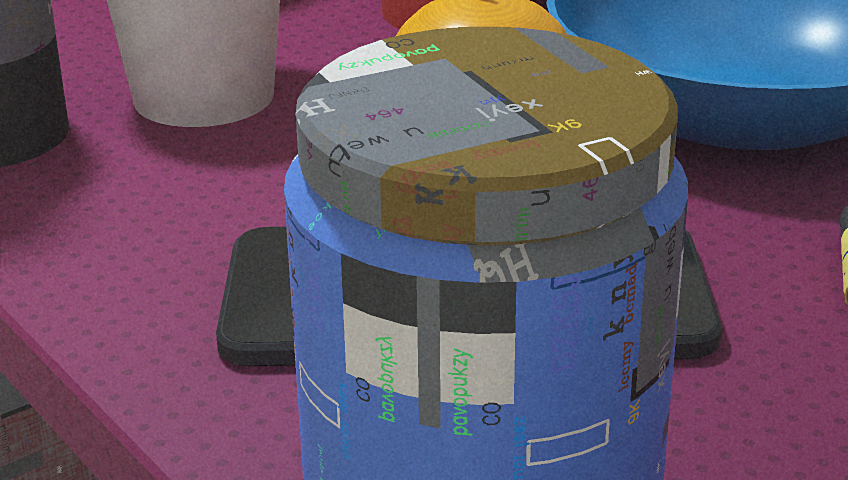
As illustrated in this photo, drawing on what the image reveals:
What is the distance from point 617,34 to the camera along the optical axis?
614mm

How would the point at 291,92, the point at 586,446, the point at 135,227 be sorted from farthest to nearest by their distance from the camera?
the point at 291,92 → the point at 135,227 → the point at 586,446

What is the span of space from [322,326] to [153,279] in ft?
0.60

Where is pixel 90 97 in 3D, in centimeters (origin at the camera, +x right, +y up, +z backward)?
(-13.6, 5.8, -60.7)

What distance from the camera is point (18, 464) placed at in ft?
4.84

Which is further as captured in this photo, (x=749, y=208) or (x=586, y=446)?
(x=749, y=208)

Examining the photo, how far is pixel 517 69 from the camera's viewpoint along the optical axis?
12.88 inches

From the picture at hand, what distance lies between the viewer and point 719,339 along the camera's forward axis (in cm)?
44.1

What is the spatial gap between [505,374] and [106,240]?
0.24 metres

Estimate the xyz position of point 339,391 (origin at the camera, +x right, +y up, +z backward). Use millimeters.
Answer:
(-18, -32, -318)

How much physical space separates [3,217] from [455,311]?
27.6cm

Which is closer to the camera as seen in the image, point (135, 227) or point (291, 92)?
point (135, 227)

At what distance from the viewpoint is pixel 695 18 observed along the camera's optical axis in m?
0.63

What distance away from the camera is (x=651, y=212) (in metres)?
0.30

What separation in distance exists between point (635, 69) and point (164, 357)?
0.18 metres

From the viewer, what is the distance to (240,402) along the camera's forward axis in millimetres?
424

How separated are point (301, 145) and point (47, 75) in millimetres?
275

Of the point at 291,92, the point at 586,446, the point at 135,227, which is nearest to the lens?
the point at 586,446

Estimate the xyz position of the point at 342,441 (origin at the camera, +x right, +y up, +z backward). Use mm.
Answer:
(-18, -44, -324)

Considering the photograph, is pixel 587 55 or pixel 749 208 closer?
pixel 587 55

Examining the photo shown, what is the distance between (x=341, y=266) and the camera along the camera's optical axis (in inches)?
11.80

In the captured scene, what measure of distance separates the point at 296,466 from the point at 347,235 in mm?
118

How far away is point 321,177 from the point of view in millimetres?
302
